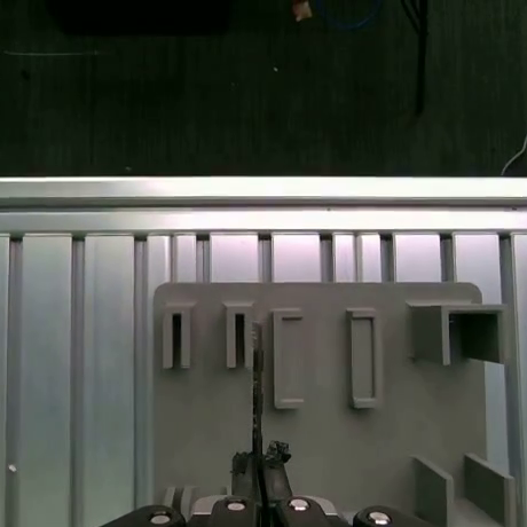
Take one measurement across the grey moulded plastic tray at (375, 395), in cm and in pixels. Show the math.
Actual span ≈ 20.6 cm
Edge pixels: (154, 411), (485, 411)
Apparent span = 485 - 154 = 331 px
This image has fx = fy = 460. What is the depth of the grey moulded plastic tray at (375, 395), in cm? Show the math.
Distance from the camera = focal length × actual span / apparent span = 460 × 20.6 / 331 = 28.6 cm
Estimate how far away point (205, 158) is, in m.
1.09
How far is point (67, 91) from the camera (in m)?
1.09
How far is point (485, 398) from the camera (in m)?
0.28
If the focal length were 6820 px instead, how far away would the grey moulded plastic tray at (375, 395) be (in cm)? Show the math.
Distance from the camera = focal length × actual span / apparent span = 6820 × 20.6 / 331 = 424.4 cm
